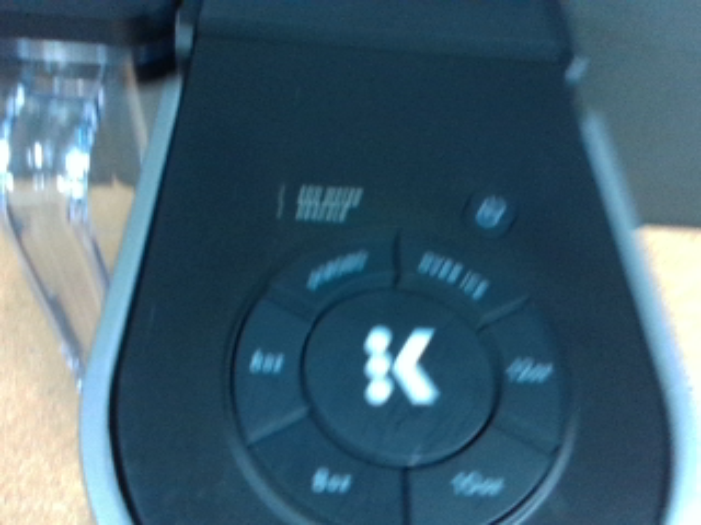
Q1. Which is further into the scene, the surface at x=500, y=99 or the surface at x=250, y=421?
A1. surface at x=500, y=99

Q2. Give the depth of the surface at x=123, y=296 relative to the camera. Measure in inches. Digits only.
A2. 5.3

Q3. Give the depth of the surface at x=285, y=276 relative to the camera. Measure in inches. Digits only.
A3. 5.6

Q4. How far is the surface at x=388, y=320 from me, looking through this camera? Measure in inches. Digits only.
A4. 5.4

